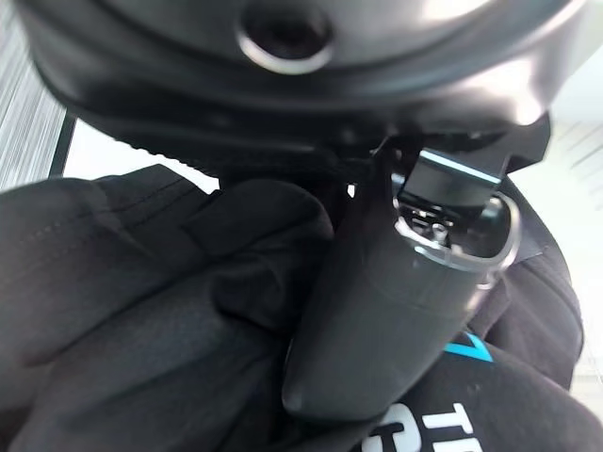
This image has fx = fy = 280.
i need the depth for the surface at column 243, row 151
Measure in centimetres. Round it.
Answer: 7 centimetres.
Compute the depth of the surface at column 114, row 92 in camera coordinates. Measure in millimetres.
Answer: 51 millimetres.
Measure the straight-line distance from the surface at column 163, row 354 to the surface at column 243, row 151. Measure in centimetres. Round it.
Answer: 6 centimetres.
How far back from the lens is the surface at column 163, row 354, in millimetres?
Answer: 79 millimetres.
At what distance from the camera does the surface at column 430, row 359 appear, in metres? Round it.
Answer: 0.07 metres.
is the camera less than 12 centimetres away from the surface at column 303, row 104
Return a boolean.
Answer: True
